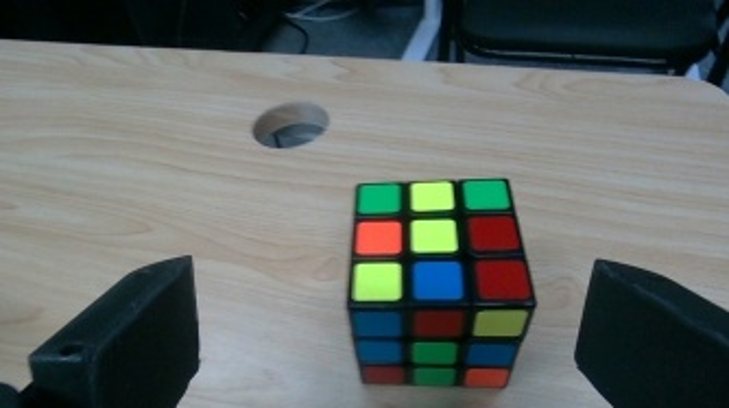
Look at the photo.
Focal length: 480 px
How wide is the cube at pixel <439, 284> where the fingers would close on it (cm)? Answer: 5.4 cm, roughly.
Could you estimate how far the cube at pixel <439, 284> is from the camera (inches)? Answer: Its depth is about 5.6 in.
